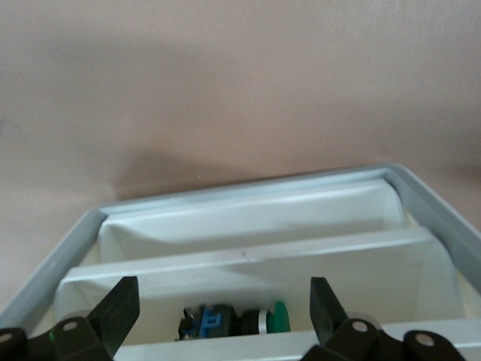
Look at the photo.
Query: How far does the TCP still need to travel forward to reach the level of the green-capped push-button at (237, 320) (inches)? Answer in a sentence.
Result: For the fingertips to be even with the green-capped push-button at (237, 320), the arm must advance 1.6 in.
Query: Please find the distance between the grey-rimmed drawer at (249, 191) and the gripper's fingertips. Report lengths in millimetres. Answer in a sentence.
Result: The Euclidean distance from the gripper fingertips to the grey-rimmed drawer at (249, 191) is 105 mm.
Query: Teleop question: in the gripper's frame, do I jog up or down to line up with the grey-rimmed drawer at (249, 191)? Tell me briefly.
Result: Shift up.
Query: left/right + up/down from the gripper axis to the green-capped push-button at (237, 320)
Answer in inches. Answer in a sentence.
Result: It's 0.2 in to the right and 1.5 in down in the gripper's frame.
